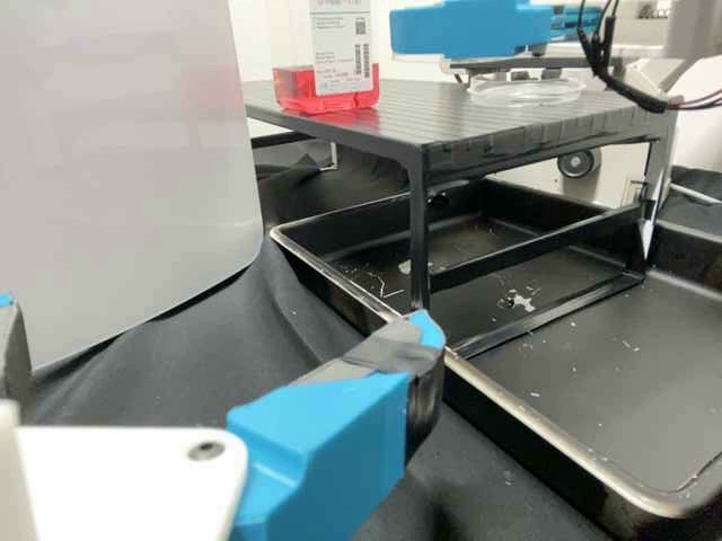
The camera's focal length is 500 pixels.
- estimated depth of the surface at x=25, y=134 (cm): 31.4
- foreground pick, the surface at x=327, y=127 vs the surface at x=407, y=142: surface at x=407, y=142
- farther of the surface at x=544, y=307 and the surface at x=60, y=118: surface at x=544, y=307
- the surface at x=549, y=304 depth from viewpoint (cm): 40.7
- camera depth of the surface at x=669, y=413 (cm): 30.0
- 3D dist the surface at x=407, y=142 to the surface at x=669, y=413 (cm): 22.0
